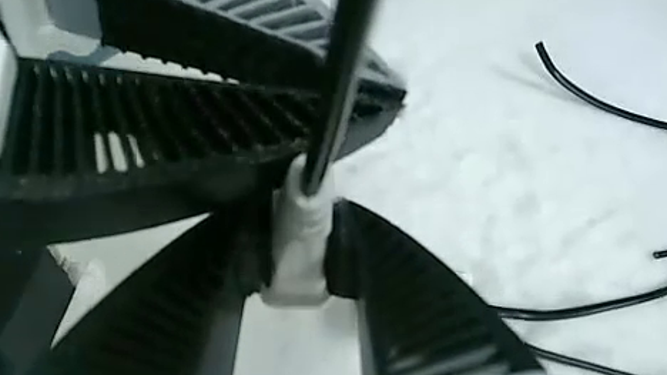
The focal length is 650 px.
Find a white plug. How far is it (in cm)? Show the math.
Pixel: (295, 265)
Endpoints: (272, 229), (329, 234)
Size in pixels = sqrt((329 - 272)^2 + (234 - 229)^2) = 57 px
True size: about 1.1 cm
Depth = focal length * true size / size in pixels = 650 * 1.1 / 57 = 12.5 cm
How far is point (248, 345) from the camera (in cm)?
28.9
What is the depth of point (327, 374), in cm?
27.9
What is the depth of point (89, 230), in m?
0.103
